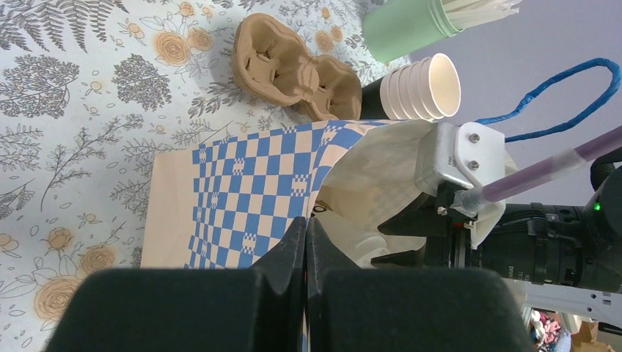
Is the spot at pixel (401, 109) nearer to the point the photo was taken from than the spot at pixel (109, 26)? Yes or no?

no

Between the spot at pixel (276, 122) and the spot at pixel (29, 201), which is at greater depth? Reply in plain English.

Ranking the spot at pixel (276, 122) and the spot at pixel (29, 201) by depth, the farther comes out as the spot at pixel (276, 122).

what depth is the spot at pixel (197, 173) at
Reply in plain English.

From where the picture was taken, the spot at pixel (197, 173) is about 24.4cm away.

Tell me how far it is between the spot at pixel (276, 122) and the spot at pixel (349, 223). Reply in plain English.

Measured point to point, the spot at pixel (276, 122) and the spot at pixel (349, 223) are 18.3cm apart.

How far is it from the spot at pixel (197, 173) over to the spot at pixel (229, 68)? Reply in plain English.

The distance separating the spot at pixel (197, 173) and the spot at pixel (229, 68) is roughly 23.0cm.

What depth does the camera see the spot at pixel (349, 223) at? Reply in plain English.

The spot at pixel (349, 223) has a depth from the camera of 39.5cm.

